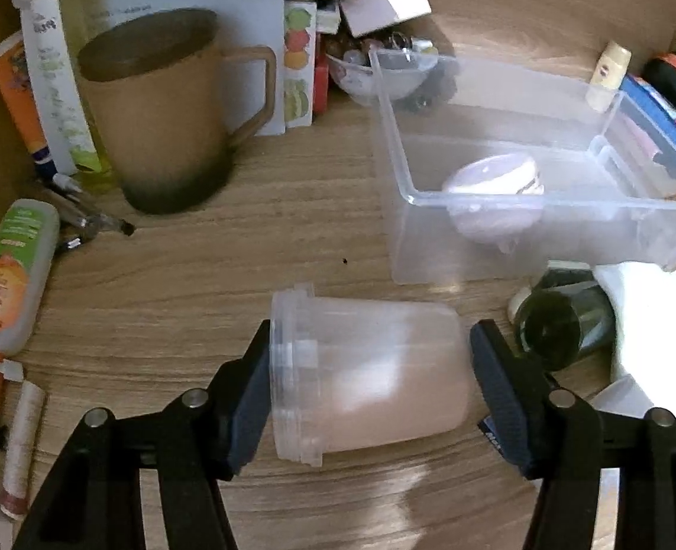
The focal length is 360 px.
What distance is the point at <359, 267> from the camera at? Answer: 21.1 cm
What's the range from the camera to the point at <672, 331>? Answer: 14.0 cm
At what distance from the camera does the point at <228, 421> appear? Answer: 7.6 cm
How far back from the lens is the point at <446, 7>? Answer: 29.2 cm
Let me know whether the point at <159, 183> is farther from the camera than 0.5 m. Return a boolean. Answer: false
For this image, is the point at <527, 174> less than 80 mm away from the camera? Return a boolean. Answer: false
